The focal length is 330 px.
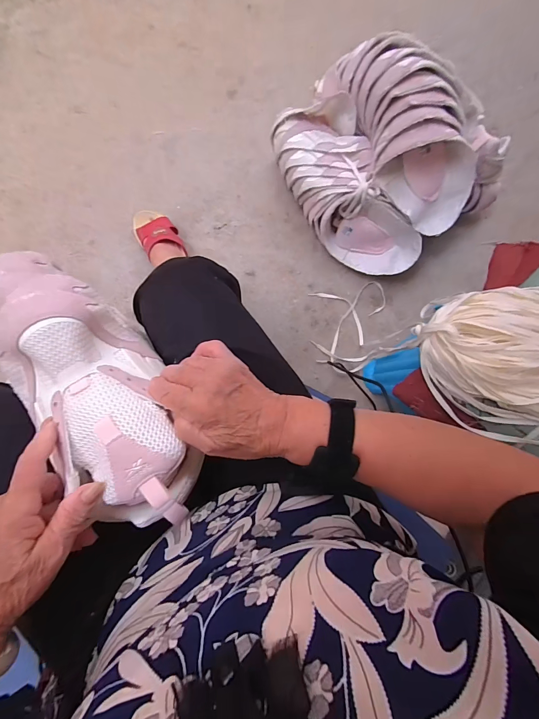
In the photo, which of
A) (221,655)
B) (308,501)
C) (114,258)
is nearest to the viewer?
(221,655)

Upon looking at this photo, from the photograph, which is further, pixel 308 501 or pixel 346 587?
pixel 308 501

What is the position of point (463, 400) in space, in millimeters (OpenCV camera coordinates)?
(277, 58, 473)

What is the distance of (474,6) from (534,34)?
172 millimetres

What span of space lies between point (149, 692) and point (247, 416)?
170 millimetres

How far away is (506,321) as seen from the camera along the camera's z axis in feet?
1.498

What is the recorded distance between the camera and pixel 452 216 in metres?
0.684

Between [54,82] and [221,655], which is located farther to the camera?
[54,82]

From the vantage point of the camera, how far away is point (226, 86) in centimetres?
83.9

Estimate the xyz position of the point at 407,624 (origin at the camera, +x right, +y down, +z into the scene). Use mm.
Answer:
(71, 136, 170)

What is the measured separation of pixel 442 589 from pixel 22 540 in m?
0.262

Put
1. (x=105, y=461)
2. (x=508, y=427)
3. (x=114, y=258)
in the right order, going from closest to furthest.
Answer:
(x=105, y=461)
(x=508, y=427)
(x=114, y=258)

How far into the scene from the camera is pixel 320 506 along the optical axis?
0.304 m

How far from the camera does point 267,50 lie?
88.8 centimetres

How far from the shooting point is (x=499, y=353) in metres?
0.445

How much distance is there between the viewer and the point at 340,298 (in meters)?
0.790

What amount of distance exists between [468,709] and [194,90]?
1.104m

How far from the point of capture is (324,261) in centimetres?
81.0

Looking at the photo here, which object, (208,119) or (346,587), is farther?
(208,119)

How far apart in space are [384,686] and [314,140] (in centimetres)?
79.5

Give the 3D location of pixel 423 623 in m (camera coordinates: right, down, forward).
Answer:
(0.078, 0.133, 0.167)

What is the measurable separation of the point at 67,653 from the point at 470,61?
1.484 meters

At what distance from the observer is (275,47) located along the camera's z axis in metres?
0.894
